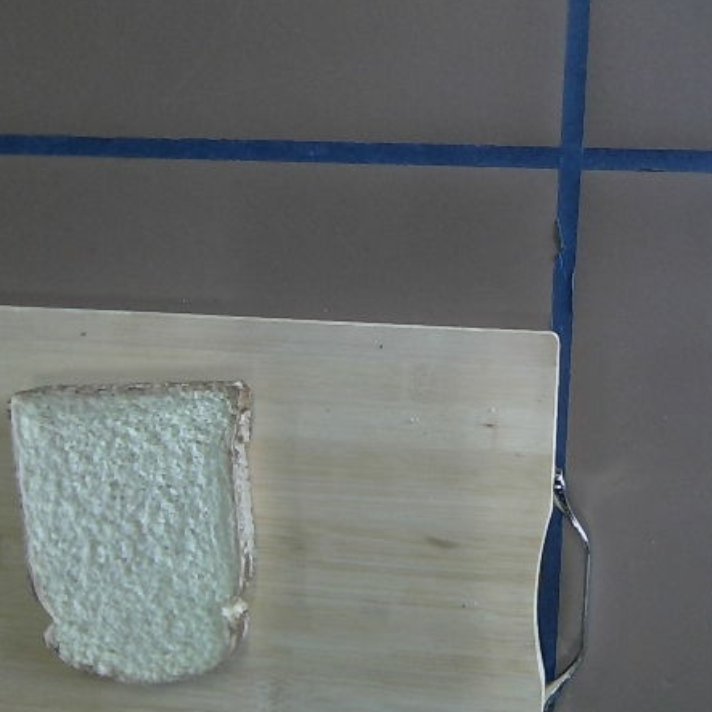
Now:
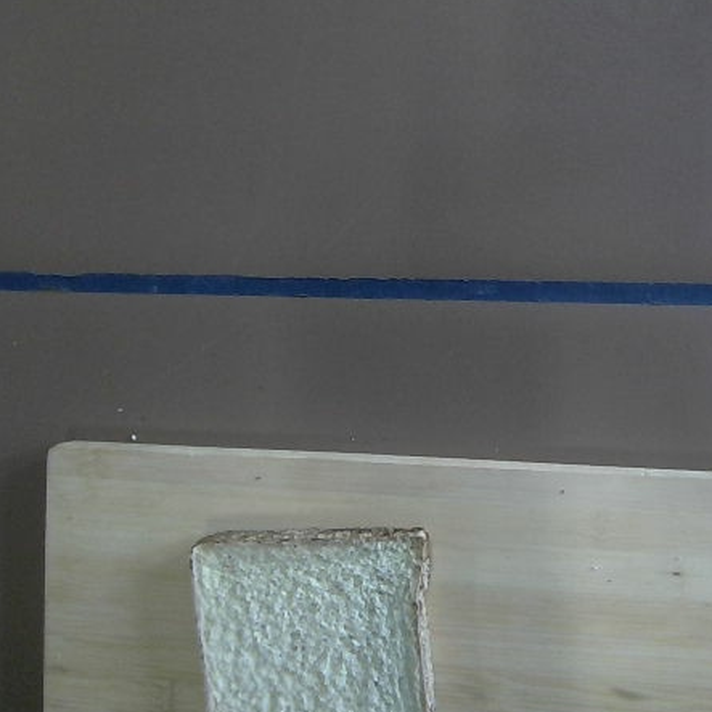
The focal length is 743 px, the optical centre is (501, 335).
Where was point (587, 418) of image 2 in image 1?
[412, 278]
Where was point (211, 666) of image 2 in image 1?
[31, 515]
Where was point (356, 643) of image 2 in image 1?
[173, 492]
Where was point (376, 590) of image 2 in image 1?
[194, 439]
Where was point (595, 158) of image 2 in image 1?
[425, 19]
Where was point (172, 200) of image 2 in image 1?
[7, 57]
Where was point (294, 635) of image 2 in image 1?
[113, 485]
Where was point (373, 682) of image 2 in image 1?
[190, 529]
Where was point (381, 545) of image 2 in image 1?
[198, 394]
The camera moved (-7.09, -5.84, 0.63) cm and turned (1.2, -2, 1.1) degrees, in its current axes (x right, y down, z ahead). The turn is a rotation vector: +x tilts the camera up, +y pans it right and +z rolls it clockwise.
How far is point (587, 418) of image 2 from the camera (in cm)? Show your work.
Same point in image 1: (412, 278)
Lens distortion: small
Without the rotation = (412, 278) rotated by (-1.2, 2, -1.1) degrees = (437, 295)
Shift in x = 437 - 587 = -150 px
Pixels from centre = 437 - 501 = -64 px
Depth = (focal length * move right - pixels from centre * move ahead) / shift = (743 * (-7.09) - (-64) * 0.63) / (-150) = (-5267.87 - (-40.32)) / (-150) = -5227.55 / (-150) = 34.9 cm
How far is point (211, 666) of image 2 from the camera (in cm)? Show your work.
Same point in image 1: (31, 515)
Lens distortion: small
Without the rotation = (31, 515) rotated by (-1.2, 2, -1.1) degrees = (68, 536)
Shift in x = 68 - 211 = -143 px
Pixels from centre = 68 - 501 = -433 px
Depth = (focal length * move right - pixels from centre * move ahead) / shift = (743 * (-7.09) - (-433) * 0.63) / (-143) = (-5267.87 - (-272.79)) / (-143) = -4995.08 / (-143) = 34.9 cm
